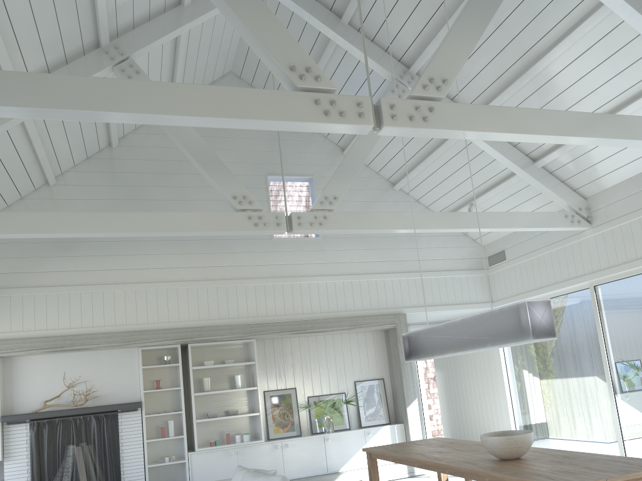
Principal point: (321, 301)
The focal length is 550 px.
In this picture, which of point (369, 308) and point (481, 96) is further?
point (369, 308)

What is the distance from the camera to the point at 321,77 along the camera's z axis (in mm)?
3564

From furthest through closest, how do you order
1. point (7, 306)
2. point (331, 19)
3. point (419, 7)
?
1. point (7, 306)
2. point (331, 19)
3. point (419, 7)

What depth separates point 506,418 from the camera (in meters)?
8.93

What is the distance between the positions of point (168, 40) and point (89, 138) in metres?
1.96

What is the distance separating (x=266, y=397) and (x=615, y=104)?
567 centimetres

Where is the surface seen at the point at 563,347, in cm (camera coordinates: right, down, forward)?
(340, 65, 776)

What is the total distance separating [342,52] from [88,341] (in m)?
4.89

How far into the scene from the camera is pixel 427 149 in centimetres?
781

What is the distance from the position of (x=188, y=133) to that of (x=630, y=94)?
4.49m

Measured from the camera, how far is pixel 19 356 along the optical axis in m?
6.96

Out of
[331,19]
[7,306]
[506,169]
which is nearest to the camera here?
[331,19]

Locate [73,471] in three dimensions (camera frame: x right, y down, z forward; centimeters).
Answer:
(-345, 239, 771)

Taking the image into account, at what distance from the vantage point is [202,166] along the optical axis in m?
5.63

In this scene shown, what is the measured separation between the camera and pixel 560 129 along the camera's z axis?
162 inches

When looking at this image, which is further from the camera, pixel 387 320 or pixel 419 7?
pixel 387 320

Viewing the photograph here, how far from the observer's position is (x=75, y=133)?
675 centimetres

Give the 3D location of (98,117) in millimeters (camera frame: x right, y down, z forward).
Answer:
(-1266, -1047, 3148)

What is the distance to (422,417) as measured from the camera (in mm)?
11729

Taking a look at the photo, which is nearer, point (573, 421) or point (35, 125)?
point (35, 125)

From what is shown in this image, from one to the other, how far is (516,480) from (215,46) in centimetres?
655

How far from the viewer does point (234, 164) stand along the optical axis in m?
8.19

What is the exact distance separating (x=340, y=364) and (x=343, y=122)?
17.7ft
